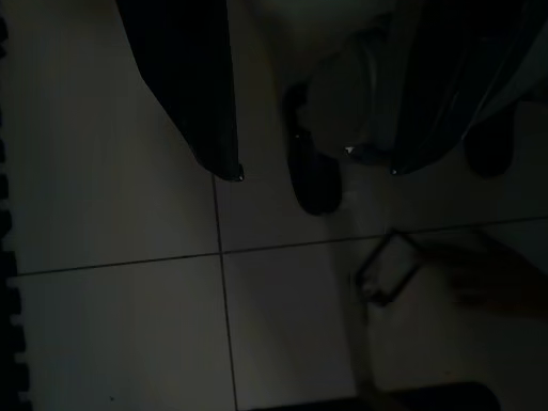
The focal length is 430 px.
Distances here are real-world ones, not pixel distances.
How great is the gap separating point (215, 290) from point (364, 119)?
0.406 meters

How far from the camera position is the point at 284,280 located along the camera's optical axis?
0.613 metres

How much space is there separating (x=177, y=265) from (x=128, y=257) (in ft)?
0.237

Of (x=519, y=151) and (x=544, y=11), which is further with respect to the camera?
(x=519, y=151)

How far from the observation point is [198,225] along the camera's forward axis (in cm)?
62.1

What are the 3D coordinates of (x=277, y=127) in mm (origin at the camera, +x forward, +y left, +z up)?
(632, -5, 115)

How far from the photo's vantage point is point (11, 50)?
25.26 inches

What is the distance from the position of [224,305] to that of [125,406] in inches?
7.91

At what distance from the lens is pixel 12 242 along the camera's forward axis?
24.17 inches

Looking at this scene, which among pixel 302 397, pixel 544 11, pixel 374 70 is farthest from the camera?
pixel 302 397

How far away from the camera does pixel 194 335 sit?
60.6cm

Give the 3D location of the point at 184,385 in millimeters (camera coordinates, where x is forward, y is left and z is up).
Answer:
(598, 129, -260)

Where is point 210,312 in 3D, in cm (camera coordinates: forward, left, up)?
(60.9, 9.1, -15.5)

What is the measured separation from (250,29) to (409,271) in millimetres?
429

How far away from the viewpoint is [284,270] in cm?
61.5

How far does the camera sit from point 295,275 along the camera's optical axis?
24.16 inches

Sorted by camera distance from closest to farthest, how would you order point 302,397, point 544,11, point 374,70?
point 544,11
point 374,70
point 302,397

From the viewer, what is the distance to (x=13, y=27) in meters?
0.645

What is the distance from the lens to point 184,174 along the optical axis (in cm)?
62.7

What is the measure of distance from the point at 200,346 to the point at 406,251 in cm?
33.0

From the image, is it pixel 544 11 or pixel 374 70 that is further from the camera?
pixel 374 70

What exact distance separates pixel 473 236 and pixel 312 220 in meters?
0.240

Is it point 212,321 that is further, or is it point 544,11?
point 212,321
